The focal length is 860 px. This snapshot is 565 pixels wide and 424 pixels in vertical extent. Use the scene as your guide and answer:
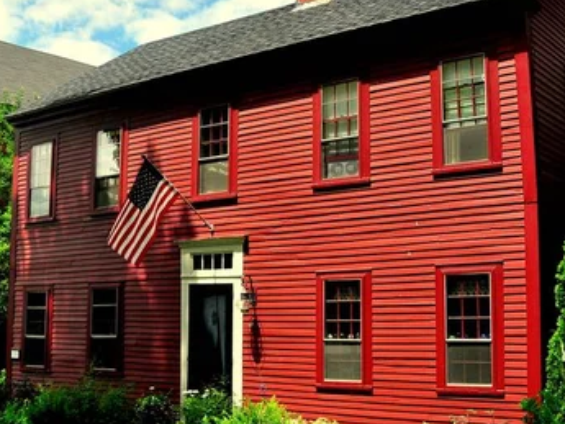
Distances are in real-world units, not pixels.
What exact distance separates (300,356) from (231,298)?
1793 mm

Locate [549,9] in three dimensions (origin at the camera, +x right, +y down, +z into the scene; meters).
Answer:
(4.01, -3.06, 13.07)

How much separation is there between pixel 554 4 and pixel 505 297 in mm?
4816

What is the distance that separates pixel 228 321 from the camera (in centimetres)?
1467

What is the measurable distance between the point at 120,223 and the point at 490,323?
6.27 metres

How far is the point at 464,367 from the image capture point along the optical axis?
1185 cm

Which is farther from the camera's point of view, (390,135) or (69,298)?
(69,298)

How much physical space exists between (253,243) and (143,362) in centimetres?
326

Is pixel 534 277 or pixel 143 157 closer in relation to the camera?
pixel 534 277

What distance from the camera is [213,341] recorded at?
1481 cm

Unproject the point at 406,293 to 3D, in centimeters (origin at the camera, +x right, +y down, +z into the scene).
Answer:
(178, 117, 1247)

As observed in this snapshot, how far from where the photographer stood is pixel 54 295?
1743 cm

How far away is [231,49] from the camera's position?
15.1 metres

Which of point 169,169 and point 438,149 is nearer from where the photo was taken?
point 438,149

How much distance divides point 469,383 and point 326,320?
8.04 feet

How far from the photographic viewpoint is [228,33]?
55.8 feet

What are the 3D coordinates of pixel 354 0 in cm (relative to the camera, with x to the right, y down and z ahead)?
(127, -373, 1512)

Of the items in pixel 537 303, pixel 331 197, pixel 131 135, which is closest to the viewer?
pixel 537 303

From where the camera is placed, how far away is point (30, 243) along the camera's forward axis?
18170 millimetres

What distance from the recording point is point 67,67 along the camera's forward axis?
31012 mm

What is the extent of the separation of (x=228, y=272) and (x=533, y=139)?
554 cm

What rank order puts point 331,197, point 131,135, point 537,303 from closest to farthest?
point 537,303
point 331,197
point 131,135

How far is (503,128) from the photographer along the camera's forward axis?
1190cm
